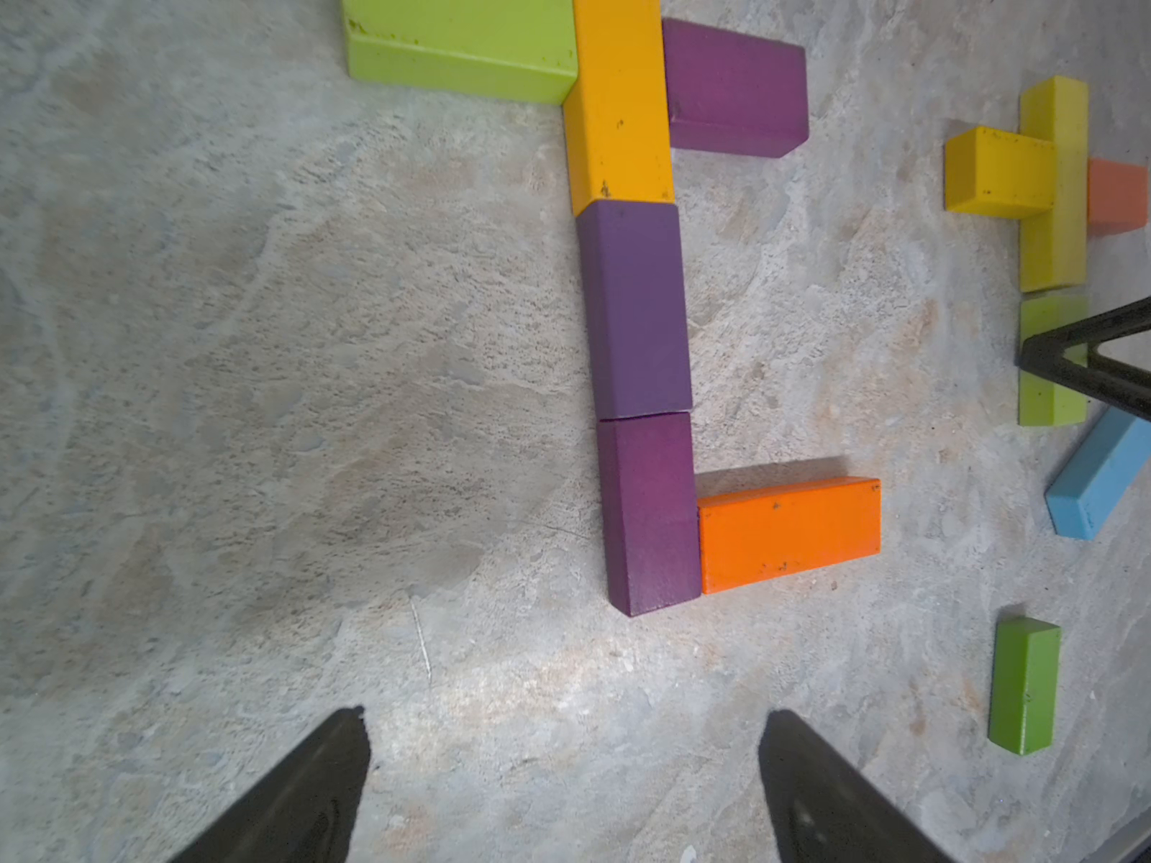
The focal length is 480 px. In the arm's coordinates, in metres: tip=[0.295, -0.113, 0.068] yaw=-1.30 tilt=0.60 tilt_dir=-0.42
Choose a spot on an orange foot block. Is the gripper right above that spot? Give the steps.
Orange foot block: at (790, 528)
Spot straight below the gripper: (496, 628)
Error right in the picture ~ 0.104 m
Error up in the picture ~ 0.024 m
Picture right, in the arm's axes = (cos(yaw), sin(yaw)) = (cos(-1.30), sin(-1.30)) = (0.267, -0.964)
Picture up, in the arm's axes = (-sin(yaw), cos(yaw)) = (0.964, 0.267)
Move = error right * picture right + error up * picture up = 0.104 * (0.267, -0.964) + 0.024 * (0.964, 0.267) = (0.051, -0.094) m
Goal = tip + move = (0.295, -0.113) + (0.051, -0.094) = (0.346, -0.207) m
Distance to move = sqrt(0.051**2 + (-0.094)**2) = 0.107 m
Lined up (within 0.02 m)? 0.107 >= 0.02, so no
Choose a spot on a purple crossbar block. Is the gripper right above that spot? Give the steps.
Purple crossbar block: at (627, 231)
Spot straight below the gripper: (496, 628)
Error right in the picture ~ 0.036 m
Error up in the picture ~ 0.110 m
Picture right, in the arm's axes = (cos(yaw), sin(yaw)) = (cos(-1.30), sin(-1.30)) = (0.267, -0.964)
Picture up, in the arm's axes = (-sin(yaw), cos(yaw)) = (0.964, 0.267)
Move = error right * picture right + error up * picture up = 0.036 * (0.267, -0.964) + 0.110 * (0.964, 0.267) = (0.116, -0.005) m
Goal = tip + move = (0.295, -0.113) + (0.116, -0.005) = (0.411, -0.118) m
Distance to move = sqrt(0.116**2 + (-0.005)**2) = 0.116 m
Lined up (within 0.02 m)? 0.116 >= 0.02, so no
